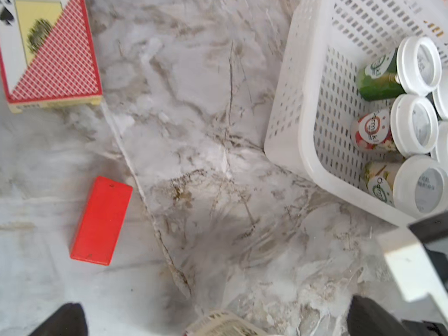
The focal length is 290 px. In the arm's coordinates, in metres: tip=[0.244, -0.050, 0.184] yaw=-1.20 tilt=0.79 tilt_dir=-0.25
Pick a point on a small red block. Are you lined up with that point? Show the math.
Small red block: at (100, 225)
Where the gripper would land if lowered straight down: (114, 244)
Offset right in the picture ≈ -0.016 m
Offset up in the picture ≈ 0.017 m
Picture right, in the arm's axes = (cos(yaw), sin(yaw)) = (cos(-1.20), sin(-1.20)) = (0.362, -0.932)
Picture up, in the arm's axes = (-sin(yaw), cos(yaw)) = (0.932, 0.362)
Move = offset right × picture right + offset up × picture up = -0.016 × (0.362, -0.932) + 0.017 × (0.932, 0.362) = (0.010, 0.021) m
New position = tip + move = (0.244, -0.050) + (0.010, 0.021) = (0.254, -0.029) m
Length of the move = √(0.010² + 0.021²) = 0.023 m
Lined up (within 0.02 m)? 0.023 ≥ 0.02, so no
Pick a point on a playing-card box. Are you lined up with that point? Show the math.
Playing-card box: at (43, 40)
Where the gripper would land if lowered straight down: (114, 244)
Offset right in the picture ≈ -0.061 m
Offset up in the picture ≈ 0.143 m
Picture right, in the arm's axes = (cos(yaw), sin(yaw)) = (cos(-1.20), sin(-1.20)) = (0.362, -0.932)
Picture up, in the arm's axes = (-sin(yaw), cos(yaw)) = (0.932, 0.362)
Move = offset right × picture right + offset up × picture up = -0.061 × (0.362, -0.932) + 0.143 × (0.932, 0.362) = (0.111, 0.109) m
New position = tip + move = (0.244, -0.050) + (0.111, 0.109) = (0.355, 0.059) m
Length of the move = √(0.111² + 0.109²) = 0.156 m
Lined up (within 0.02 m)? 0.156 ≥ 0.02, so no
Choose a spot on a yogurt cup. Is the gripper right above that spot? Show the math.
Yogurt cup: at (405, 70)
Where the gripper would land if lowered straight down: (114, 244)
Offset right in the picture ≈ 0.300 m
Offset up in the picture ≈ 0.170 m
Picture right, in the arm's axes = (cos(yaw), sin(yaw)) = (cos(-1.20), sin(-1.20)) = (0.362, -0.932)
Picture up, in the arm's axes = (-sin(yaw), cos(yaw)) = (0.932, 0.362)
Move = offset right × picture right + offset up × picture up = 0.300 × (0.362, -0.932) + 0.170 × (0.932, 0.362) = (0.267, -0.218) m
New position = tip + move = (0.244, -0.050) + (0.267, -0.218) = (0.511, -0.268) m
Length of the move = √(0.267² + (-0.218)²) = 0.345 m
Lined up (within 0.02 m)? 0.345 ≥ 0.02, so no
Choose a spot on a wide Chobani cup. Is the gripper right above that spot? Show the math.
Wide Chobani cup: at (411, 184)
Where the gripper would land if lowered straight down: (114, 244)
Offset right in the picture ≈ 0.285 m
Offset up in the picture ≈ 0.047 m
Picture right, in the arm's axes = (cos(yaw), sin(yaw)) = (cos(-1.20), sin(-1.20)) = (0.362, -0.932)
Picture up, in the arm's axes = (-sin(yaw), cos(yaw)) = (0.932, 0.362)
Move = offset right × picture right + offset up × picture up = 0.285 × (0.362, -0.932) + 0.047 × (0.932, 0.362) = (0.147, -0.249) m
New position = tip + move = (0.244, -0.050) + (0.147, -0.249) = (0.391, -0.299) m
Length of the move = √(0.147² + (-0.249)²) = 0.289 m
Lined up (within 0.02 m)? 0.289 ≥ 0.02, so no
